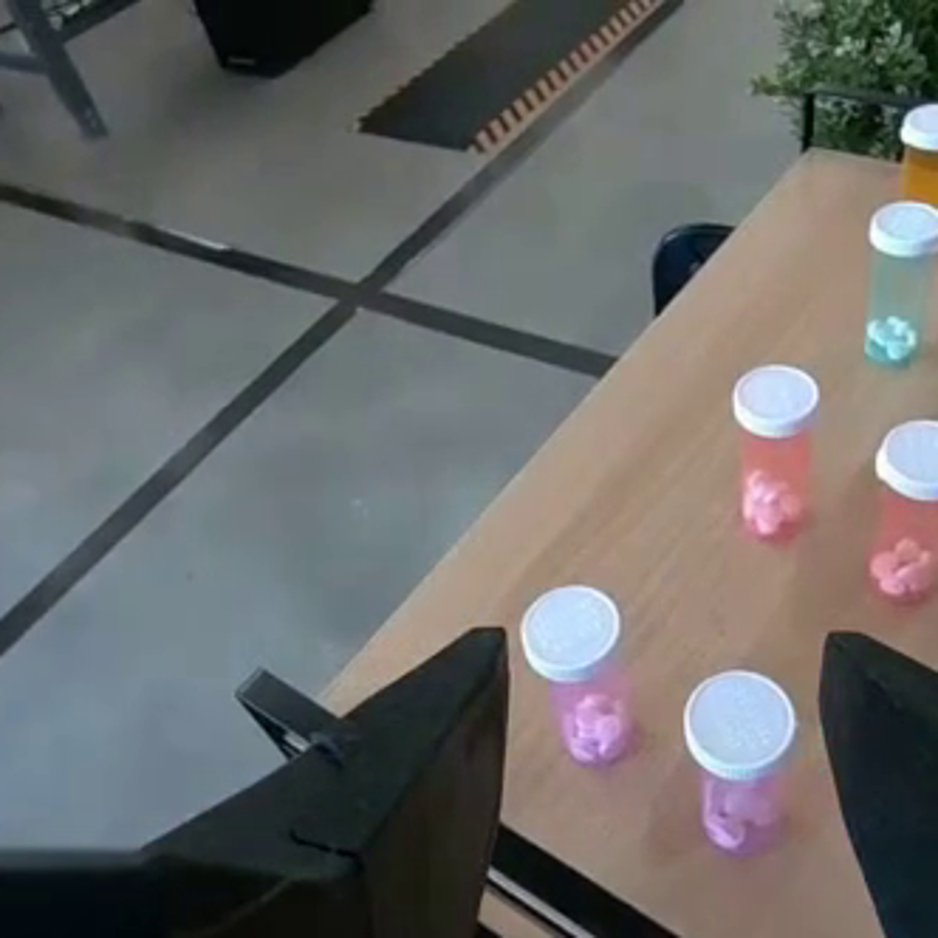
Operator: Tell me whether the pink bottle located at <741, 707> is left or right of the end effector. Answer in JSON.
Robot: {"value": "right"}
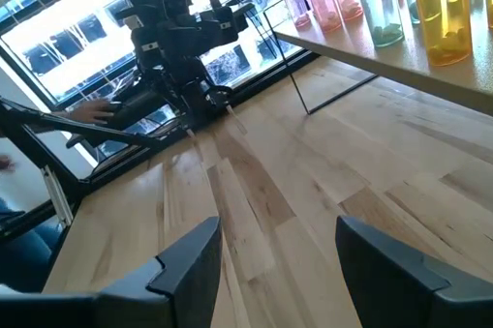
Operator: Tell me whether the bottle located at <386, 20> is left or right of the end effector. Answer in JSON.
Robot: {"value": "right"}
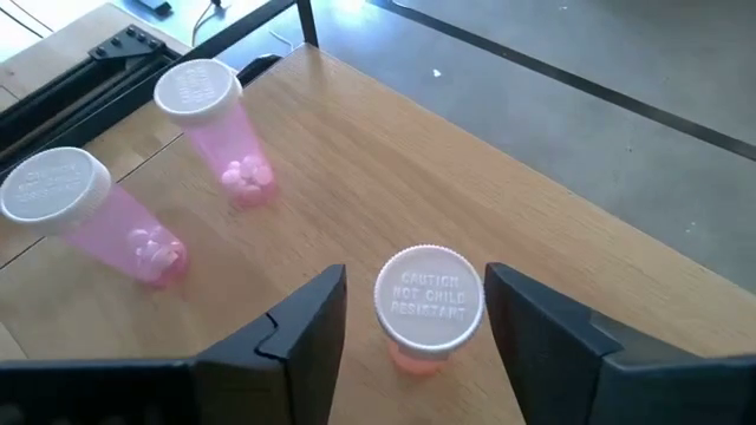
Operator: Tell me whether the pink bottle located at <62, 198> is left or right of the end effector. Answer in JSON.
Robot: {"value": "left"}
